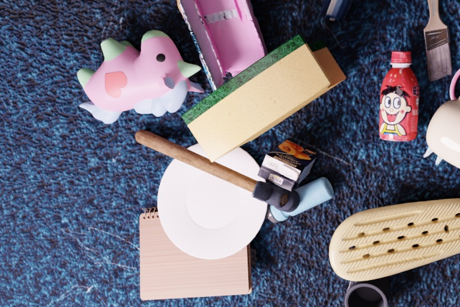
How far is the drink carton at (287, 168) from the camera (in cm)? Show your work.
Edges: (266, 154), (308, 174)
Real size across the line of sight ≈ 7.5 cm
Apparent size = √((308 - 266)² + (174 - 154)²) = 47 px
Focal length ≈ 570 px
Distance = focal length · real size / apparent size = 570 · 7.5 / 47 = 91.0 cm
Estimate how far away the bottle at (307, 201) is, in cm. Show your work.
Edges: (267, 216), (331, 185)
Real size across the line of sight ≈ 12.3 cm
Apparent size = √((331 - 267)² + (216 - 185)²) = 71 px
Distance = focal length · real size / apparent size = 570 · 12.3 / 71 = 98.7 cm
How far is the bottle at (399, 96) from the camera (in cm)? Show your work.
Edges: (400, 51), (398, 141)
Real size across the line of sight ≈ 14.2 cm
Apparent size = √((400 - 398)² + (141 - 51)²) = 90 px
Distance = focal length · real size / apparent size = 570 · 14.2 / 90 = 89.9 cm
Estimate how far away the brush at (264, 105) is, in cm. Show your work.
Edges: (196, 140), (329, 51)
Real size across the line of sight ≈ 23.7 cm
Apparent size = √((329 - 196)² + (140 - 51)²) = 160 px
Distance = focal length · real size / apparent size = 570 · 23.7 / 160 = 84.4 cm
